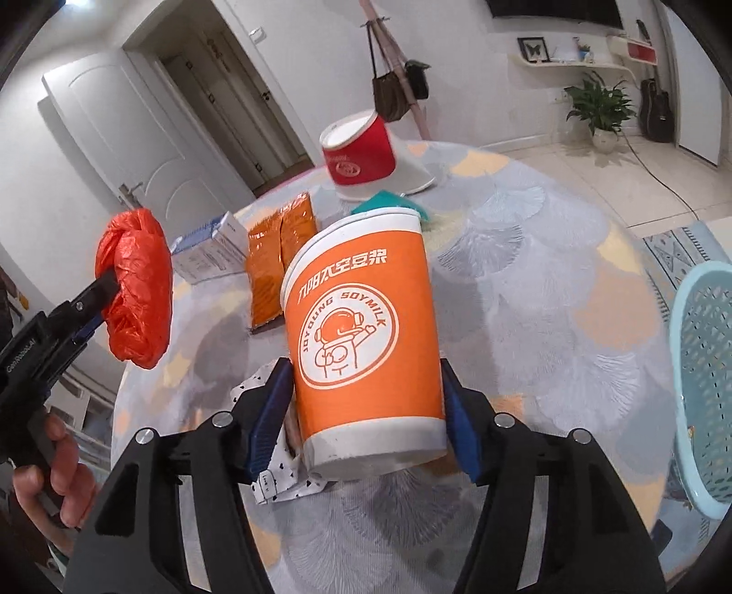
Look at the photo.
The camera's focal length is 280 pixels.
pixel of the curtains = Not in frame.
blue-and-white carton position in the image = (208, 249)
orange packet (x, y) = (279, 256)
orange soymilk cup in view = Yes.
